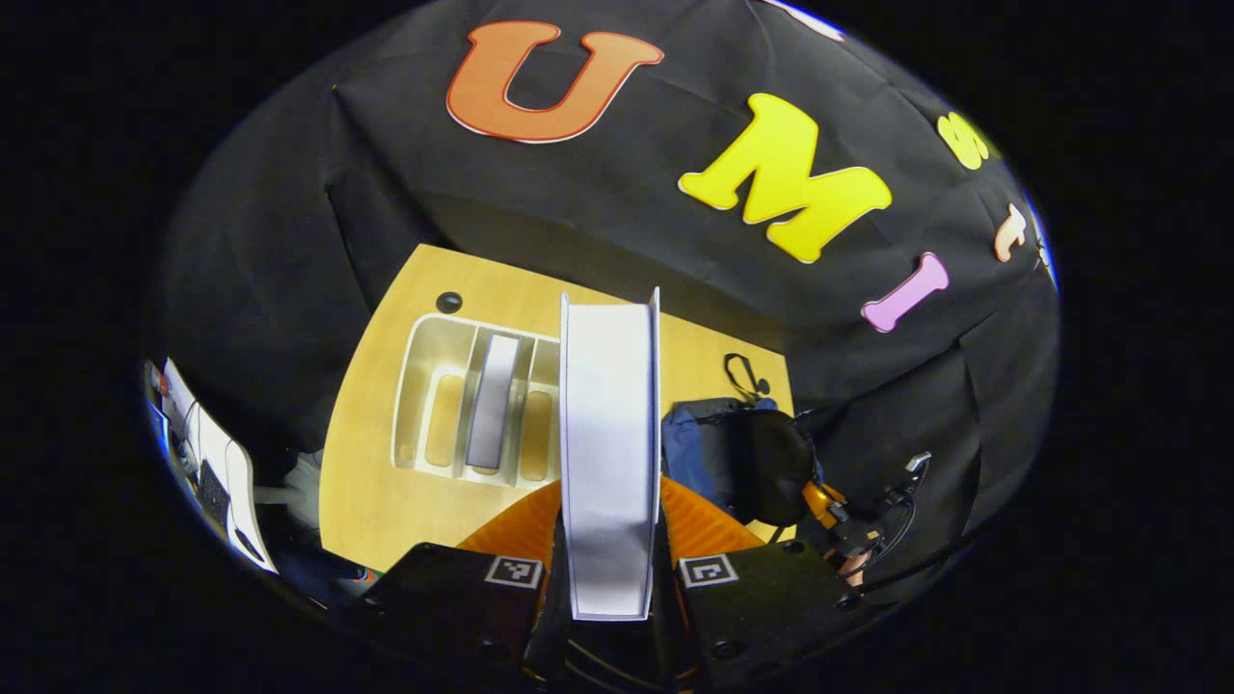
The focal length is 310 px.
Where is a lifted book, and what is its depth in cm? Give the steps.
Position in the image: (610, 443)
Edge pixels: (560, 456), (660, 455)
Size in the image = sqrt((660 - 560)^2 + (456 - 455)^2) = 100 px
Physical size: about 3.9 cm
Depth = focal length * physical size / size in the image = 310 * 3.9 / 100 = 12.1 cm
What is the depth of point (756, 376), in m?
0.810
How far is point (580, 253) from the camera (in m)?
0.588
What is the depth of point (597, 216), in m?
0.486
